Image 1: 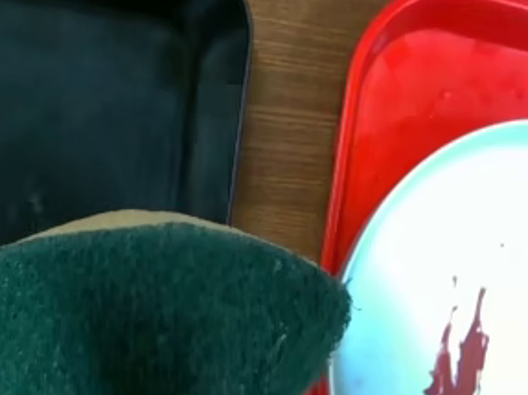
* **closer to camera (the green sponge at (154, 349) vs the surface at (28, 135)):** The green sponge at (154, 349).
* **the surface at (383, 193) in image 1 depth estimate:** 0.256 m.
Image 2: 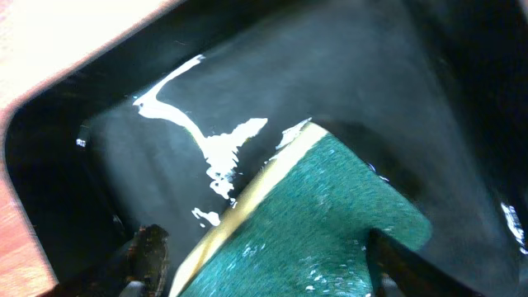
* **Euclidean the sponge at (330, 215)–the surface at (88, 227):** 0.120 m.
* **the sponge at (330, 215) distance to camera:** 0.109 m.
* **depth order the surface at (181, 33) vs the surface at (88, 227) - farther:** The surface at (88, 227).
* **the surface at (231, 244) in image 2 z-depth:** 0.114 m.
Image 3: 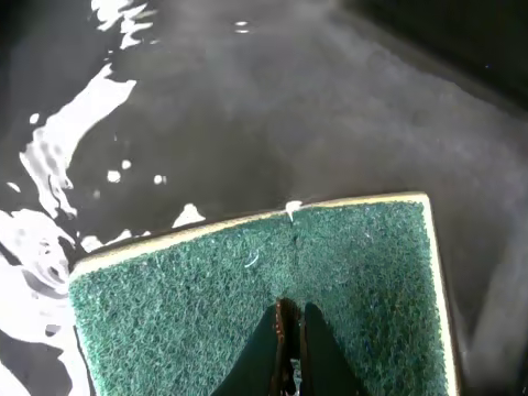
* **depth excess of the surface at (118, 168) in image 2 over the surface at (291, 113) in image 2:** 0.023 m.
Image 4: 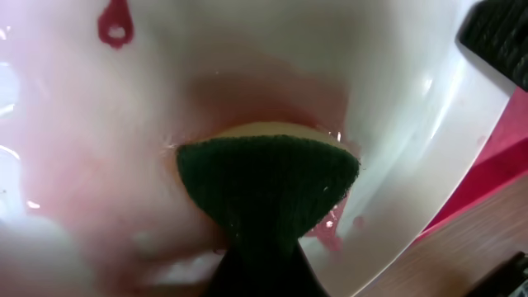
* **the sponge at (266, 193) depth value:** 0.071 m.
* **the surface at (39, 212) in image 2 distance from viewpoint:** 0.118 m.
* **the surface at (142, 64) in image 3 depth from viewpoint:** 0.109 m.
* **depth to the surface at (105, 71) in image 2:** 0.113 m.
